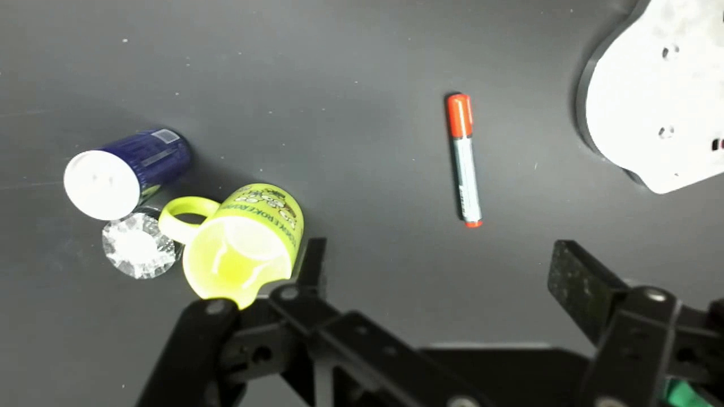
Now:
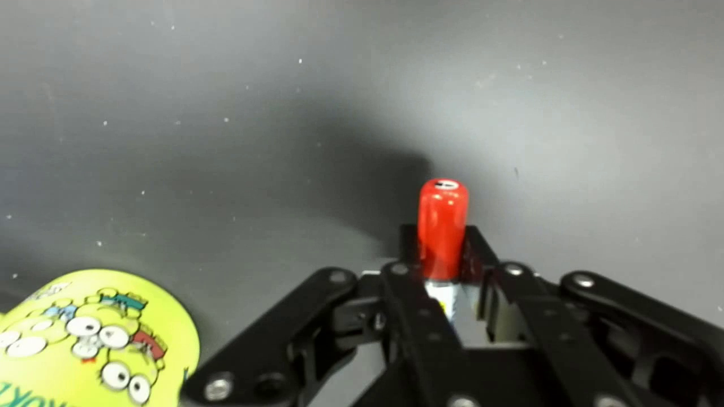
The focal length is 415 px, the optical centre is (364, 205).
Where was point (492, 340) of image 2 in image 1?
on the gripper
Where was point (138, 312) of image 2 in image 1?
[283, 198]
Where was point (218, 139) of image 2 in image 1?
[319, 118]
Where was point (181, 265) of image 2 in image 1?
[298, 181]
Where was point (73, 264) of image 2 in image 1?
[248, 181]
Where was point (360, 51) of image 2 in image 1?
[382, 77]
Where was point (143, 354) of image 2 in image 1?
[289, 212]
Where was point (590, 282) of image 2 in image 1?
on the gripper
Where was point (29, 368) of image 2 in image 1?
[257, 205]
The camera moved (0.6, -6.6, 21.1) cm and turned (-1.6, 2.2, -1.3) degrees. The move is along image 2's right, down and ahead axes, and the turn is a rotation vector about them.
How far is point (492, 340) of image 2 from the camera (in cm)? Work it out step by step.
Same point in image 1: it moves with the camera, so can't triangulate
Estimated depth ~ 13.3 cm
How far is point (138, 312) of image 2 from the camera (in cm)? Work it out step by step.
Same point in image 1: (283, 198)
Lens distortion: small
Corrected for the turn = (283, 198) rotated by (1.6, -2.2, 1.3) degrees = (267, 184)
Shift in x = 267 - 138 = 129 px
Pixels from centre = 267 - 364 = -97 px
Depth = (focal length * move right - pixels from centre * move ahead) / shift = (415 * 0.6 - (-97) * 21.1) / 129 = (249 - (-2046.7)) / 129 = 2295.7 / 129 = 17.8 cm
